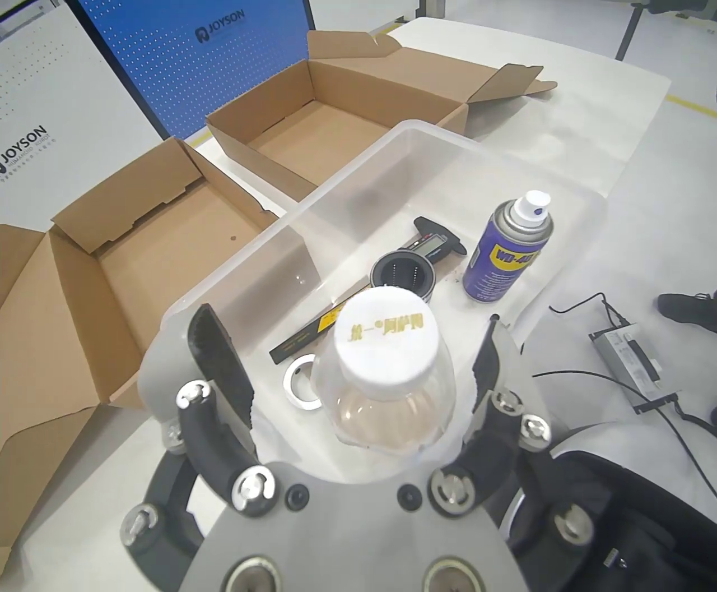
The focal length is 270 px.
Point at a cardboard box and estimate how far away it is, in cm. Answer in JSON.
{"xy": [315, 116], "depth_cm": 46.8}
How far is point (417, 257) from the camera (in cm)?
21.5
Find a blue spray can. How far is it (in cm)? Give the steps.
Location: (518, 229)
Edge pixels: (485, 229), (532, 261)
Size in the image = sqrt((532 - 485)^2 + (261 - 229)^2) = 57 px
True size: about 4.2 cm
Distance = focal length * true size / size in the image = 270 * 4.2 / 57 = 19.9 cm
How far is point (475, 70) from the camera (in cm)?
47.3
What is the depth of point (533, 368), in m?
0.90
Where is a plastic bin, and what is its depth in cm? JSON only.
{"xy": [302, 266], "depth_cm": 26.4}
